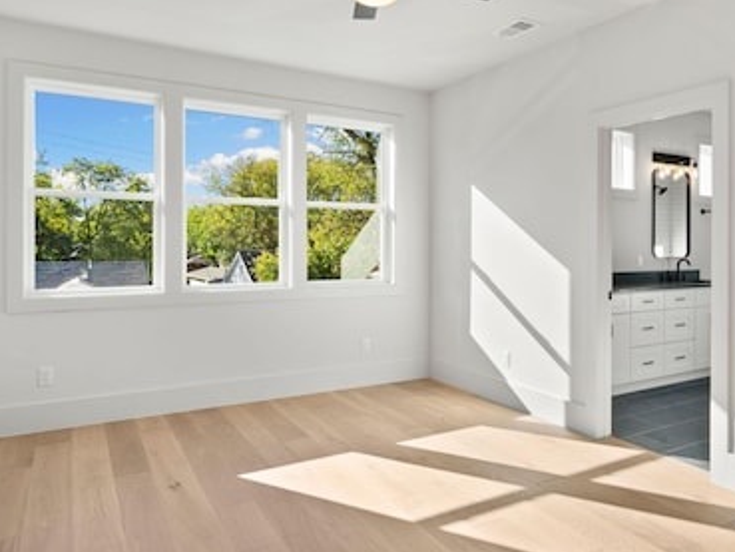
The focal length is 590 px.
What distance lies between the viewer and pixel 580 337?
4034mm

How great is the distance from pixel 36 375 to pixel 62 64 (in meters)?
2.15

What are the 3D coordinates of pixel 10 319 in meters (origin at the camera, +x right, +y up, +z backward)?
(-2.36, -0.27, -4.16)

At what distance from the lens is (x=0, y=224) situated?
4.11m

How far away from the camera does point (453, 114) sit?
5272 millimetres

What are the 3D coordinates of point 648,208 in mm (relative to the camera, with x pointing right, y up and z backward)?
(2840, 687, -5673)

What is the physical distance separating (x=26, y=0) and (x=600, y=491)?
439 centimetres

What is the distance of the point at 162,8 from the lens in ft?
12.1

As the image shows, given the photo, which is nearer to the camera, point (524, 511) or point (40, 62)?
point (524, 511)

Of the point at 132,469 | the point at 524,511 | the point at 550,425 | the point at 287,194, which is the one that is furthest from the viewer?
the point at 287,194

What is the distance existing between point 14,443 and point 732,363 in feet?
14.2

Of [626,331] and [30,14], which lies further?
[626,331]

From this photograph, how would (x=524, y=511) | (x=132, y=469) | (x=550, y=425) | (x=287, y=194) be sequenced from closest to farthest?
(x=524, y=511) < (x=132, y=469) < (x=550, y=425) < (x=287, y=194)

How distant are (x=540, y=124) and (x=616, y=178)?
1.60 m

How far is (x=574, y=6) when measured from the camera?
345 cm

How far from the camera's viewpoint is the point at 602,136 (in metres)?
3.81

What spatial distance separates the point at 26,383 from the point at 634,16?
4665 millimetres

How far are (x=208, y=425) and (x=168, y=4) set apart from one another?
9.22 ft

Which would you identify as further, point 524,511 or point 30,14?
point 30,14

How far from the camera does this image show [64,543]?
9.09ft

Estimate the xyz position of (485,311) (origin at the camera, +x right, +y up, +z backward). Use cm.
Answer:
(101, -29, -497)

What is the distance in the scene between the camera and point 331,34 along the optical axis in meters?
4.05

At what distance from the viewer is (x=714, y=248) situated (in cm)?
311
